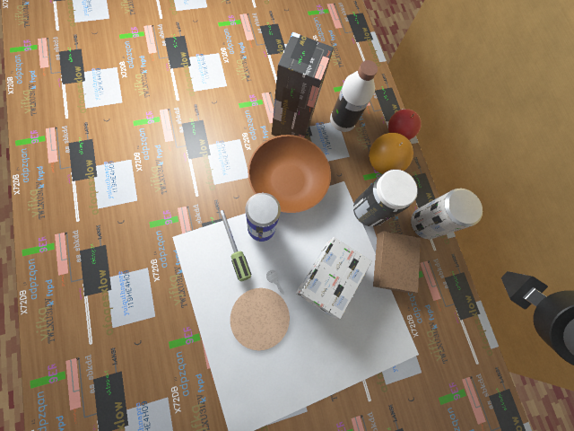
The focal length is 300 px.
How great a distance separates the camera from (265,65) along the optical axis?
0.674m

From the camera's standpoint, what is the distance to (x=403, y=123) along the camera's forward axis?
60.7cm

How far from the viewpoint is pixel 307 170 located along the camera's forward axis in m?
0.613

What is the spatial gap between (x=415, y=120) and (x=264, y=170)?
319 millimetres

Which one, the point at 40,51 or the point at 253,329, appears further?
the point at 40,51

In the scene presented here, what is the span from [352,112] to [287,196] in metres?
0.203

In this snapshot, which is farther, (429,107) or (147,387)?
(429,107)

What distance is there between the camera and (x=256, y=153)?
0.578 metres

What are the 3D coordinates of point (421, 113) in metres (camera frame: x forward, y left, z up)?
(1.099, -0.489, 0.369)

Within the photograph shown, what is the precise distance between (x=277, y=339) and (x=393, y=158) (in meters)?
0.390

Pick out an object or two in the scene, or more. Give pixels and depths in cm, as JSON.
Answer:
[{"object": "bowl", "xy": [290, 172], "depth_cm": 61.0}, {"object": "coaster", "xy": [259, 319], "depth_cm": 53.4}, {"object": "screwdriver", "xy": [238, 255], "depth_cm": 53.8}, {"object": "can", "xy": [262, 215], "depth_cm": 44.8}]

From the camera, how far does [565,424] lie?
3.923 ft

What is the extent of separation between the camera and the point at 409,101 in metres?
1.153

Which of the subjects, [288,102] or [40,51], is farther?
[40,51]

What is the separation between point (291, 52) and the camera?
1.469ft

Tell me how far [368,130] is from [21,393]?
1.405 metres

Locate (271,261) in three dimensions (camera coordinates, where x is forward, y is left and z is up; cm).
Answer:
(56.5, 2.9, -8.6)

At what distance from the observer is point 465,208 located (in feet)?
1.632
